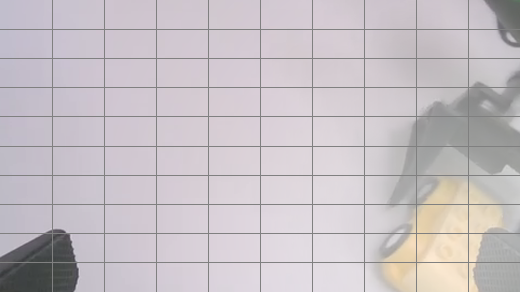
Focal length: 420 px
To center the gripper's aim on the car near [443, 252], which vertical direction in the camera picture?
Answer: down
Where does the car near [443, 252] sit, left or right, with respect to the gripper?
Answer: right
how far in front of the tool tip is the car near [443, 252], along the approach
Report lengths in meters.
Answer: 0.114 m
